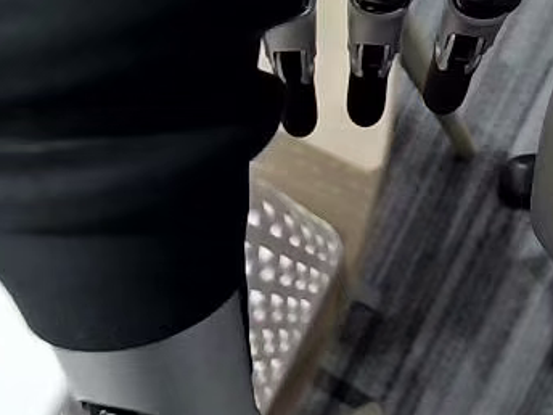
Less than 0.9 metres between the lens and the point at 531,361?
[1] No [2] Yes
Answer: [2]
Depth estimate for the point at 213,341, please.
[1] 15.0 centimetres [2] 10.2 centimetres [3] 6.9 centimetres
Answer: [3]
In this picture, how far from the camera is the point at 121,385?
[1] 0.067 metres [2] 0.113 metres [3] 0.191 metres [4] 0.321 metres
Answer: [1]
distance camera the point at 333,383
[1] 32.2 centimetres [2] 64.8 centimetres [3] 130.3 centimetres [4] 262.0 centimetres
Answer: [2]
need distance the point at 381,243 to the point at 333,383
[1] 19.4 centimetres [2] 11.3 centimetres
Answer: [1]
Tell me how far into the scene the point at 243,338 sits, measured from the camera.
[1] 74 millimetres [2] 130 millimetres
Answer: [1]
